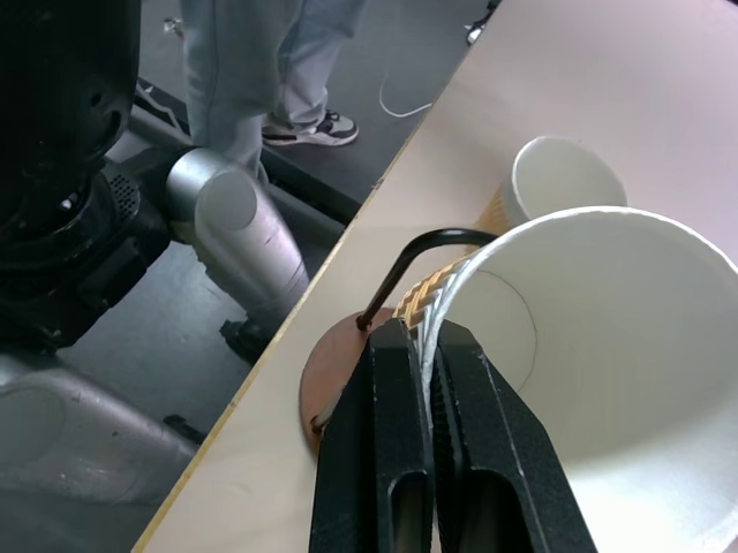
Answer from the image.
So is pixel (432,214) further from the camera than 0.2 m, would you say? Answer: yes
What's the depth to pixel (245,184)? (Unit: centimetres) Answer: 42.5 cm
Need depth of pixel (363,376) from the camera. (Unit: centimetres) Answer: 7.5 cm
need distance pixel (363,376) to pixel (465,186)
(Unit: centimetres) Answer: 29.5 cm
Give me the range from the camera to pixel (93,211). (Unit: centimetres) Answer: 30.8 cm
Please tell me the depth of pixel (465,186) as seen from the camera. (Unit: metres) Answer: 0.346 m
